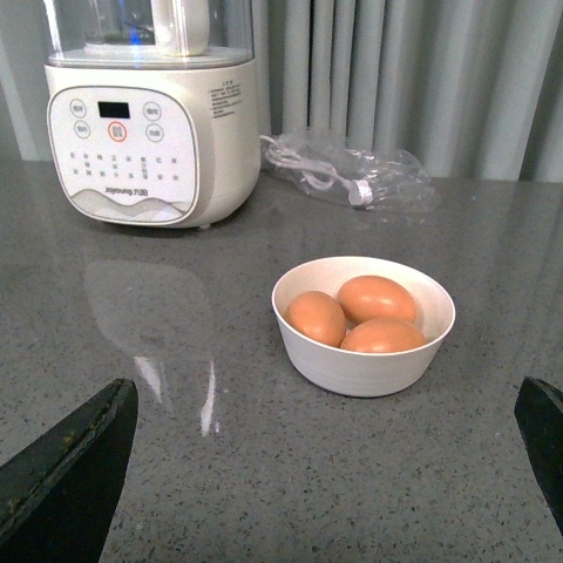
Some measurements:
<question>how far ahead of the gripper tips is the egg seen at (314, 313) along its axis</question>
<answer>about 17.8cm</answer>
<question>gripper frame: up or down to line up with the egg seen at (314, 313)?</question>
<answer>down</answer>
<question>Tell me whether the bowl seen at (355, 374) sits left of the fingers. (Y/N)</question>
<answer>N</answer>
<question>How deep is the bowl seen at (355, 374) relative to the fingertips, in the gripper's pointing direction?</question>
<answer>about 13.7cm</answer>
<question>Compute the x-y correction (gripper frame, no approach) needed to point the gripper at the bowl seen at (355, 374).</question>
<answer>right by 3.6cm, then down by 11.2cm</answer>
